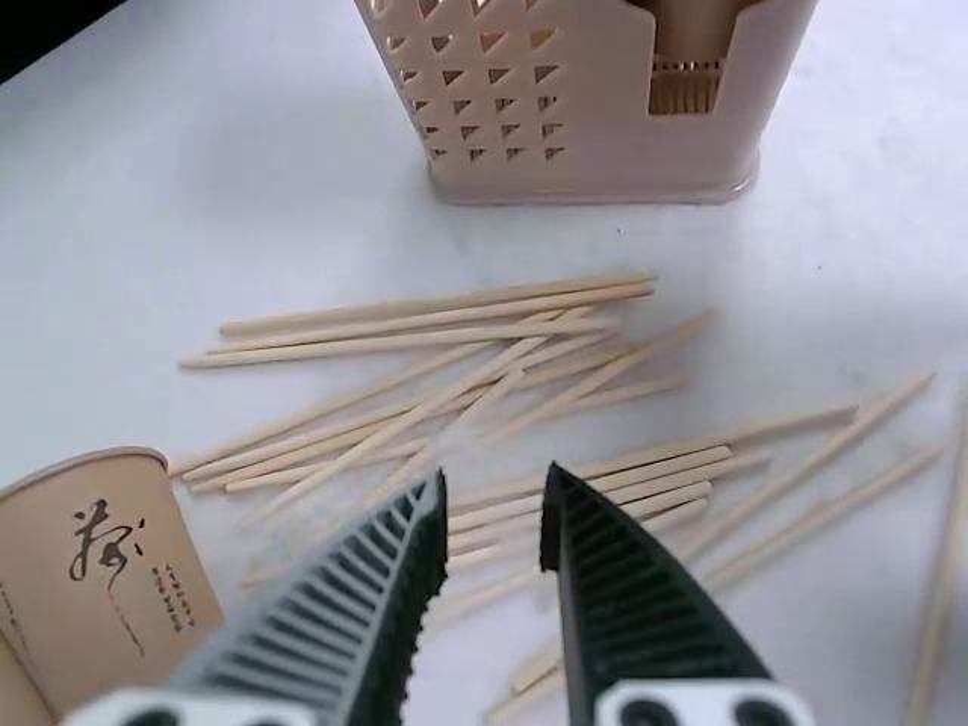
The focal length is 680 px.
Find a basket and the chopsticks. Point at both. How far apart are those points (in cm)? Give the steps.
Basket: at (577, 108), depth: about 24.8 cm
Chopsticks: at (454, 380), depth: about 29.0 cm
Gap across the image: about 11.0 cm
Depth gap = 29.0 - 24.8 = 4.2 cm
Distance = sqrt(gap across the image^2 + depth gap^2) = sqrt(11.0^2 + 4.2^2) = 11.8 cm
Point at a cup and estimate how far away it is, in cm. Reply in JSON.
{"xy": [91, 573], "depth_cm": 22.3}
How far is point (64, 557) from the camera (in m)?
0.223
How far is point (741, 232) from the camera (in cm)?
29.2
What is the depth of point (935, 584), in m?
0.239
